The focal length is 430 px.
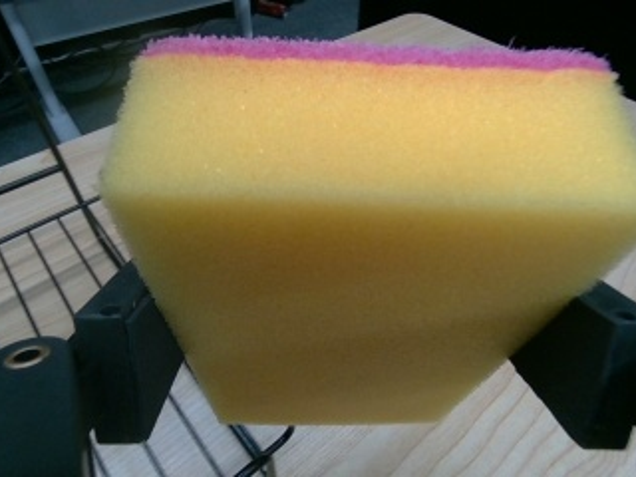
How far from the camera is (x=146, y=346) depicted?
0.07 metres

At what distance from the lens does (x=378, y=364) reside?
85mm

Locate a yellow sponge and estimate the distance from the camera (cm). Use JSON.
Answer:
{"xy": [376, 227], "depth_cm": 4.9}

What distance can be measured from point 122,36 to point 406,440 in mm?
1982

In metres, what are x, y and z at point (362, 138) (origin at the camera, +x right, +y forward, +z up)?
(0.005, 0.048, 0.011)

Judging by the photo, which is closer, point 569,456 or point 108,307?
point 108,307

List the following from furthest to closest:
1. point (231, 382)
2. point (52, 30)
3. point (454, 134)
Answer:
point (52, 30) → point (231, 382) → point (454, 134)

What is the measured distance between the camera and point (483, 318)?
0.07 metres

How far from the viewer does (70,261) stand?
0.28 m

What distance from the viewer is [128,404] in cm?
6.9

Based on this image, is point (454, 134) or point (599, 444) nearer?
point (454, 134)

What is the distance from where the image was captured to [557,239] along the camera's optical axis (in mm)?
52

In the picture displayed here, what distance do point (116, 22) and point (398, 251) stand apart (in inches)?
68.36

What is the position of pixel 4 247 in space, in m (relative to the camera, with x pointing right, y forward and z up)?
(-0.211, 0.280, -0.006)

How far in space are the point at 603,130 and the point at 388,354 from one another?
1.96 inches

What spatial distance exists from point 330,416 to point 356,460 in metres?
0.10

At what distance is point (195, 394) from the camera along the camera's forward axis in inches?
8.74

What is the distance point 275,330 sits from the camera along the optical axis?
7.2 cm
